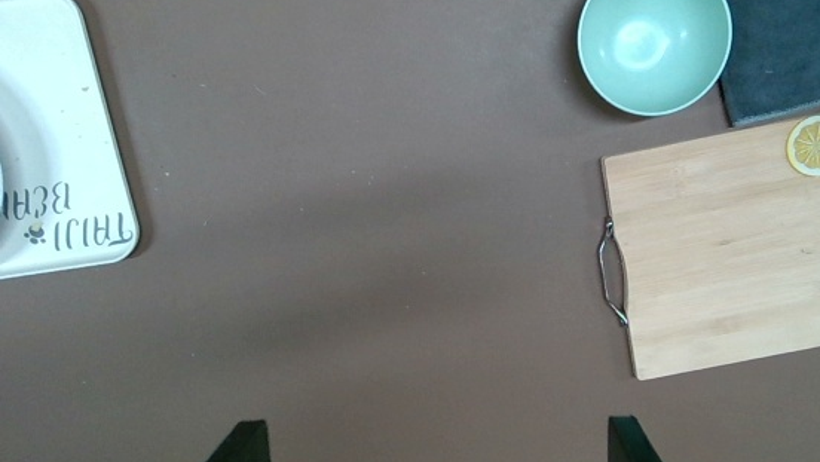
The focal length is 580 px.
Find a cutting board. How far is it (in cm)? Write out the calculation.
Position in the image: (759, 260)
Edge pixels: (763, 127), (804, 348)
Apparent size = sqrt((804 - 763)^2 + (348 - 127)^2) = 225 px
True size ≈ 23.3 cm
Depth = focal length * true size / apparent size = 580 * 23.3 / 225 = 60.1 cm
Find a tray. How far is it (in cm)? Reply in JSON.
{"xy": [61, 156], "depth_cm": 55.6}
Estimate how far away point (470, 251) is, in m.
0.578
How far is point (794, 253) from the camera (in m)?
0.570
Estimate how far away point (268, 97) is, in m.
0.548
